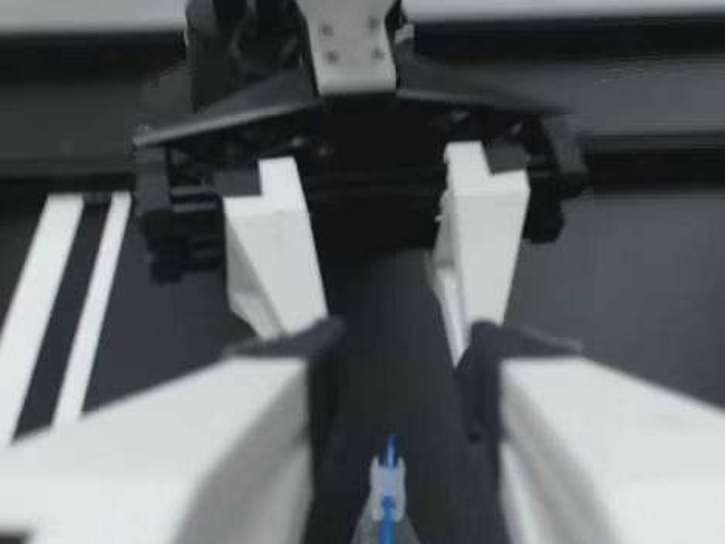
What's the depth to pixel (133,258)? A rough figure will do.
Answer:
536 millimetres
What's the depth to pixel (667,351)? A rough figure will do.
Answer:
476 millimetres
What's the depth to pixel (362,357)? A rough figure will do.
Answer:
475 millimetres
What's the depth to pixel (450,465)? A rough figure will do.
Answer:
425 millimetres
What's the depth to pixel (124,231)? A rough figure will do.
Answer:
552 millimetres
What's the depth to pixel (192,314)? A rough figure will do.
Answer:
501 millimetres
